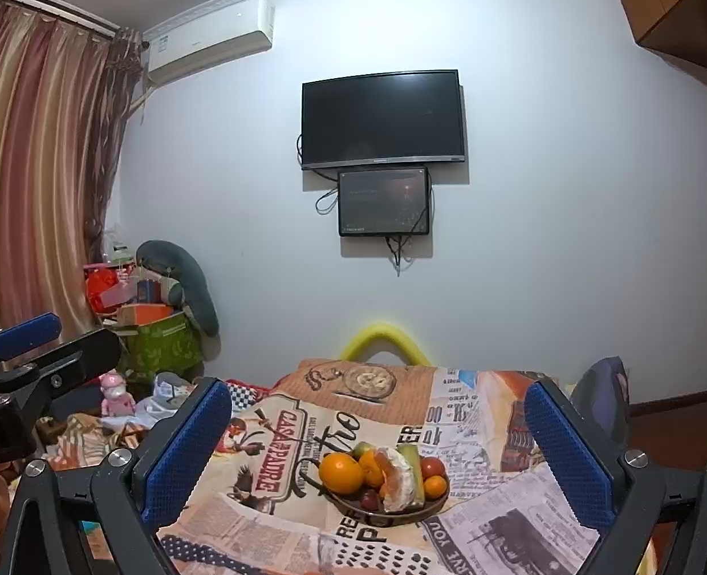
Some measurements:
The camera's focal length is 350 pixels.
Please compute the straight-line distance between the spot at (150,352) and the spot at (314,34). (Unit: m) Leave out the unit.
1.75

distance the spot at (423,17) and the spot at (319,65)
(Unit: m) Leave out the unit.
0.58

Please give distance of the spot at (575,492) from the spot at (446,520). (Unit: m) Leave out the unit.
0.44

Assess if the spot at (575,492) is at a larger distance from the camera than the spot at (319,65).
nope

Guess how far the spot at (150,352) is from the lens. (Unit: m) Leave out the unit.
1.43

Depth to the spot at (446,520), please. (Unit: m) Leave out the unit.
0.41

